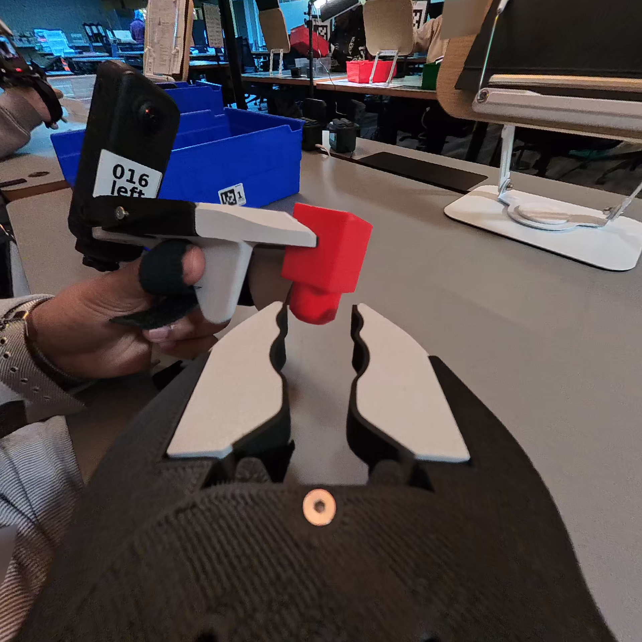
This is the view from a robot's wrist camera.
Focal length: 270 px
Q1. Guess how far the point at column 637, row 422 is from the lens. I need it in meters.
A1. 0.183 m

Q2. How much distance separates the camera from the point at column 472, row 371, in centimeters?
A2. 21.3 cm

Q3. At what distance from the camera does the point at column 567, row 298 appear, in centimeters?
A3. 27.1 cm

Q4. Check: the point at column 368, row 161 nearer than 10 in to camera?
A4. no

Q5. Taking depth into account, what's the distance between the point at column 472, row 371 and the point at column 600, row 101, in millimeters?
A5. 262 mm

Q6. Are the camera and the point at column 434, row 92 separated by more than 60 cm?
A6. yes

